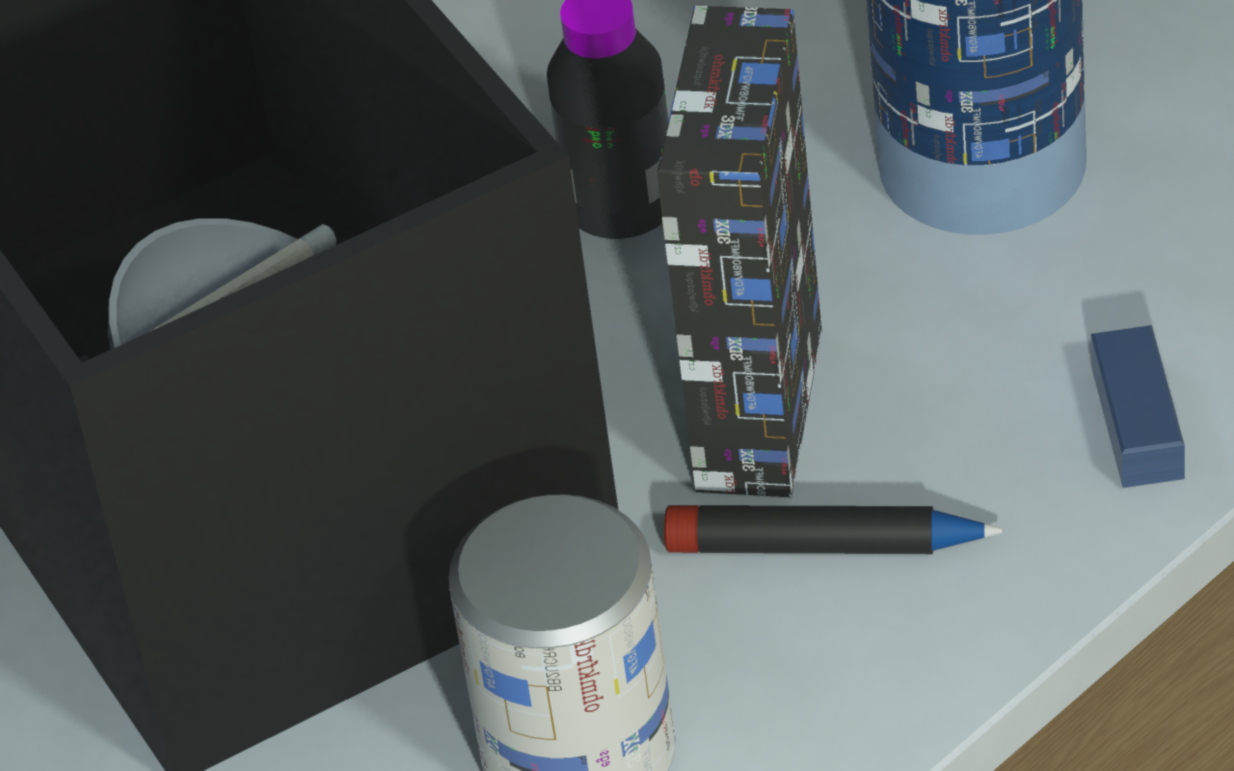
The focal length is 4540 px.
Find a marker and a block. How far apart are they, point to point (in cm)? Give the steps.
Marker: at (817, 529), depth ~ 177.1 cm
Block: at (1138, 407), depth ~ 179.2 cm
Gap across the image ~ 13.6 cm
Depth gap = 179.2 - 177.1 = 2.1 cm
Straight-line distance = sqrt(gap across the image**2 + depth gap**2) = sqrt(13.6**2 + 2.1**2) = 13.8 cm
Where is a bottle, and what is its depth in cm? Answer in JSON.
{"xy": [609, 117], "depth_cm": 186.8}
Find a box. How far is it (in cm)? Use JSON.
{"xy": [741, 249], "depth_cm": 170.8}
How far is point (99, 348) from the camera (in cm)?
189.3
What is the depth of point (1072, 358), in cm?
184.5
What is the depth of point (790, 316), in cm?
177.5
